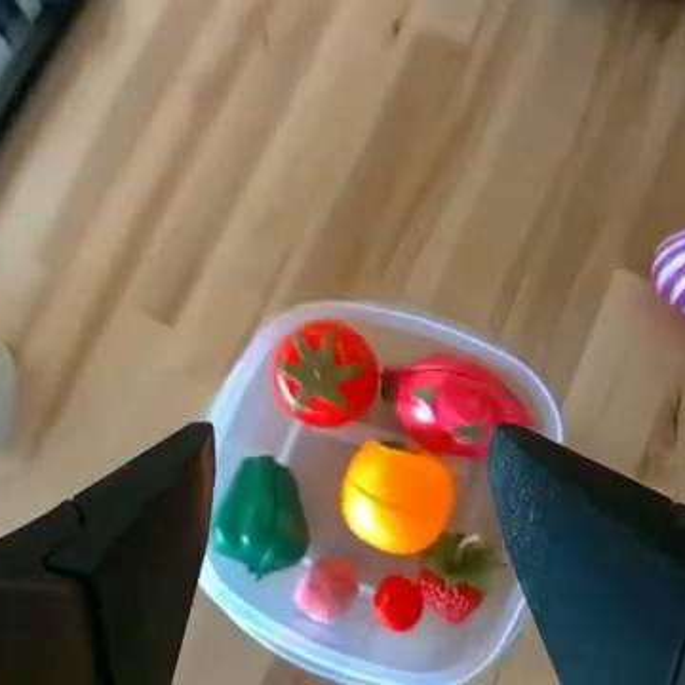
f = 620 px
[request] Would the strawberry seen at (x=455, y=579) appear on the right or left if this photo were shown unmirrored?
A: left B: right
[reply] B
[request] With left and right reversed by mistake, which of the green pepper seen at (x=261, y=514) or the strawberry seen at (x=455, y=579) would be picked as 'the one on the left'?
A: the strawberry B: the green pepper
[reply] A
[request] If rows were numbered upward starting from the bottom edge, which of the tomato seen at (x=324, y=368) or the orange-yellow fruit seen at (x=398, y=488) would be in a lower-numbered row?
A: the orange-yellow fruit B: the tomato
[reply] A
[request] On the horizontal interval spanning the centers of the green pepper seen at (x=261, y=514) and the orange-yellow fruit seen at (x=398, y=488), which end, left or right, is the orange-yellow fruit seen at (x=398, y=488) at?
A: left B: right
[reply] B
